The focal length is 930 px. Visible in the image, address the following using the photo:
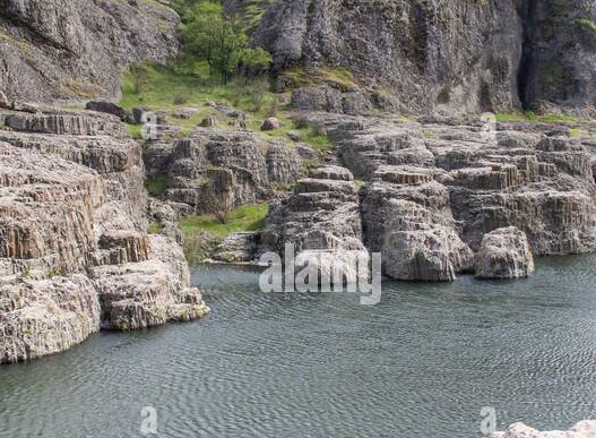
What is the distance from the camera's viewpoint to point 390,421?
128 ft

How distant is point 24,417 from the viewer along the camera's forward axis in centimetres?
4007

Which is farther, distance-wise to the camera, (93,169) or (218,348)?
(93,169)

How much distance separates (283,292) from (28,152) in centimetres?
2119

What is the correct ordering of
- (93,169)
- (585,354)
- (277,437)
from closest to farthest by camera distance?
(277,437), (585,354), (93,169)

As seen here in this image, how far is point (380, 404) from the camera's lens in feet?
137

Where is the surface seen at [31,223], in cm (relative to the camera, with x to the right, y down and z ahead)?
(-1490, 34, 5290)

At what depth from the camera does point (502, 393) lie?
43.6 meters

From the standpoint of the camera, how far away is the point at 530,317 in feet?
207

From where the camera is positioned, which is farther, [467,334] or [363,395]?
[467,334]

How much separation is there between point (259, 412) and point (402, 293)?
33696 mm

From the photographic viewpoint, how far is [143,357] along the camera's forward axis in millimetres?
50556

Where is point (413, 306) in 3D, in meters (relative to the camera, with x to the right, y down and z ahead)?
(8.39, 6.36, 67.48)

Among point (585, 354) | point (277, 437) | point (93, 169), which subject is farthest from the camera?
point (93, 169)

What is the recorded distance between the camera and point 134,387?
44619 mm

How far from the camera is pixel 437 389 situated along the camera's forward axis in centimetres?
4451

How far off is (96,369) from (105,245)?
1421 centimetres

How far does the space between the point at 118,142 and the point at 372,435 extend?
50469 millimetres

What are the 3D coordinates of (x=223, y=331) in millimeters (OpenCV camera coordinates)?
(-4608, 6957, 57488)

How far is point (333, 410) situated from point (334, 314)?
23.6 m

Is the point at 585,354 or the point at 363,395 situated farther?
the point at 585,354

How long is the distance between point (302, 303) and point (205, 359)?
18.2 metres

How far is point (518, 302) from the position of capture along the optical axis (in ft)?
225
